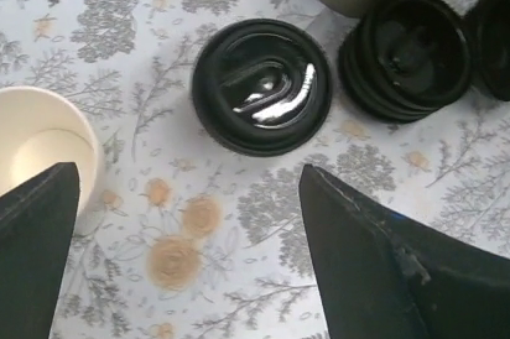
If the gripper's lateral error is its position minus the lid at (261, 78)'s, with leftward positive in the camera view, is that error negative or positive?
positive

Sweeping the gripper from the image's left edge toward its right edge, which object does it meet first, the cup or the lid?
the cup

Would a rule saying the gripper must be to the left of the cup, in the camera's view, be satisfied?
no

